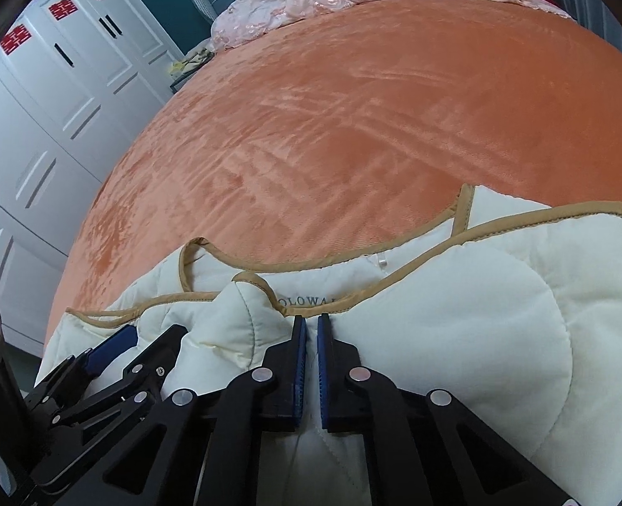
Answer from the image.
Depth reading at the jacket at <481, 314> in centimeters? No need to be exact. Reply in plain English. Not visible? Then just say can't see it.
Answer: The estimated depth of the jacket at <481, 314> from the camera is 8 cm.
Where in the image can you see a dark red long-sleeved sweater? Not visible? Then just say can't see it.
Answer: can't see it
